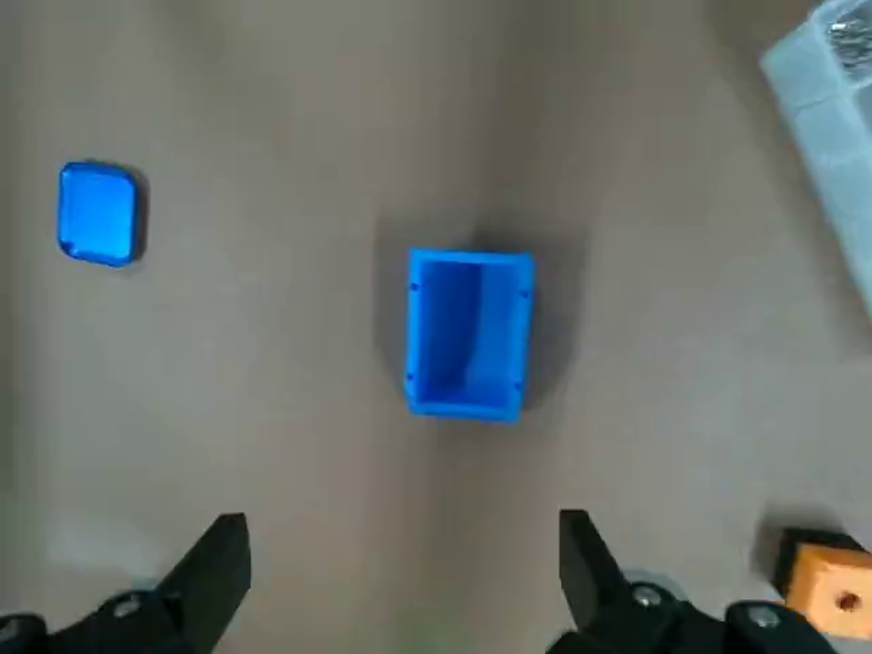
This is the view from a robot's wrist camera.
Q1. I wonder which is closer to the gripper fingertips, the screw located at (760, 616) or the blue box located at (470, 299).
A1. screw

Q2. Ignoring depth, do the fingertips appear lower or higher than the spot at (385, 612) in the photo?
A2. higher

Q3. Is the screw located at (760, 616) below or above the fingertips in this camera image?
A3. below

